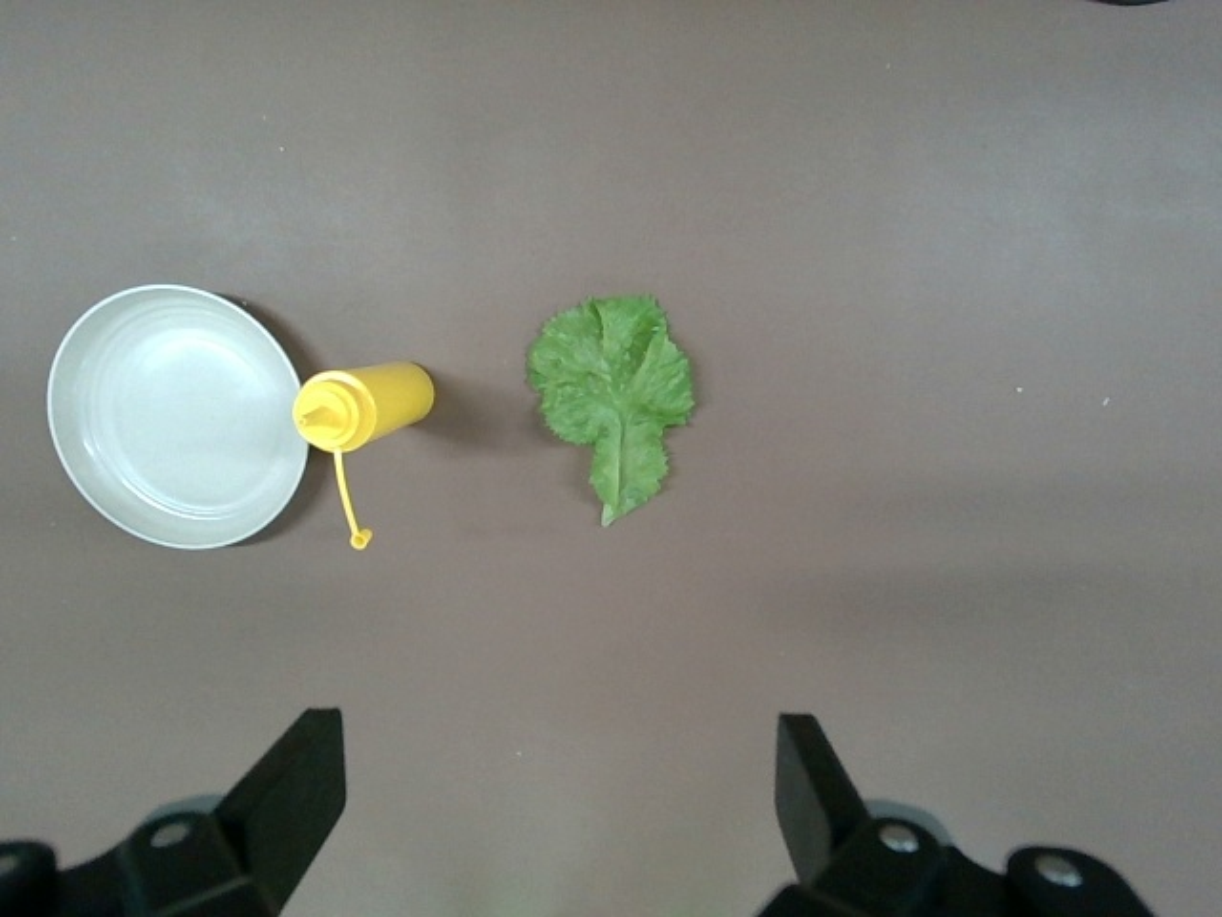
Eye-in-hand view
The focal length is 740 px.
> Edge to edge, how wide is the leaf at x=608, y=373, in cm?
10.8 cm wide.
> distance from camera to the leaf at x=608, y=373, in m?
Close to 0.540 m.
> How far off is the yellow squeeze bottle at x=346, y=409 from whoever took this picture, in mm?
The depth is 415 mm.
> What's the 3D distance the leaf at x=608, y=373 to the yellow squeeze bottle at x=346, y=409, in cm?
~19.5 cm
